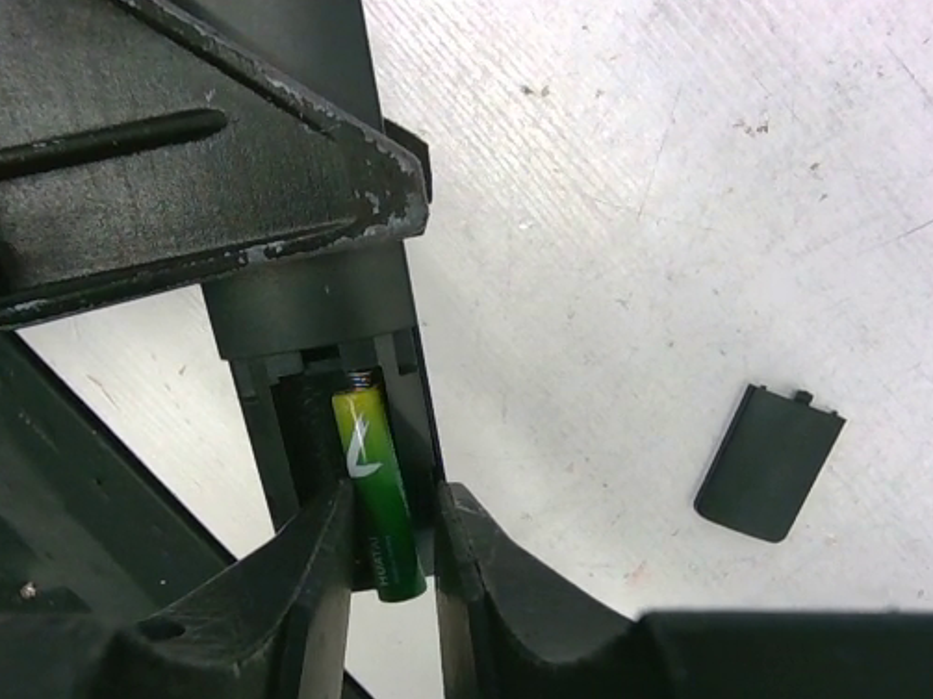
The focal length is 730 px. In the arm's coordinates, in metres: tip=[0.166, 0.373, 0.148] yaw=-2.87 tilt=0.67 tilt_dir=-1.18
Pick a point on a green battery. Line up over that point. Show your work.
Green battery: at (358, 406)
Where the gripper would land: (391, 495)
Gap right in the picture ≈ -0.006 m
Gap up in the picture ≈ 0.019 m
Picture right, in the arm's axes = (cos(yaw), sin(yaw)) = (cos(-2.87), sin(-2.87)) = (-0.963, -0.268)
Picture up, in the arm's axes = (-sin(yaw), cos(yaw)) = (0.268, -0.963)
Move = gap right * picture right + gap up * picture up = -0.006 * (-0.963, -0.268) + 0.019 * (0.268, -0.963) = (0.011, -0.017) m
Target = tip + move = (0.166, 0.373) + (0.011, -0.017) = (0.177, 0.356) m
Length of the move = sqrt(0.011^2 + (-0.017)^2) = 0.02025 m
Lined up to begin with (within 0.02 m)? 0.02025 >= 0.02, so no
